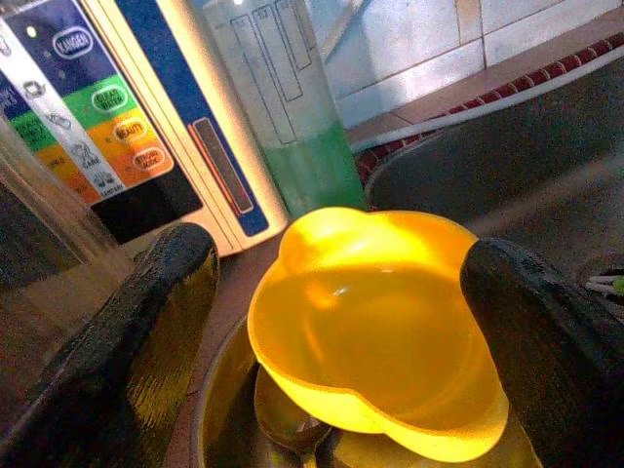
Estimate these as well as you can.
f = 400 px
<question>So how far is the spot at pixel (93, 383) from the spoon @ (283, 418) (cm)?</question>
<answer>About 15.2 cm apart.</answer>
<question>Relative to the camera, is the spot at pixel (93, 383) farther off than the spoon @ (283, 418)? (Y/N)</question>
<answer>N.</answer>
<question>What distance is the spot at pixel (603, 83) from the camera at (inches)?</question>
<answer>It's roughly 16.6 in from the lens.</answer>
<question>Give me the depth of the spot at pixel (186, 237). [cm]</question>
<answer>Somewhere near 9.2 cm.</answer>
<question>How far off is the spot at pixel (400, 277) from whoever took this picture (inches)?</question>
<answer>It's 8.6 in away.</answer>
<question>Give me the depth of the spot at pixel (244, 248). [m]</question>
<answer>Close to 0.296 m.</answer>
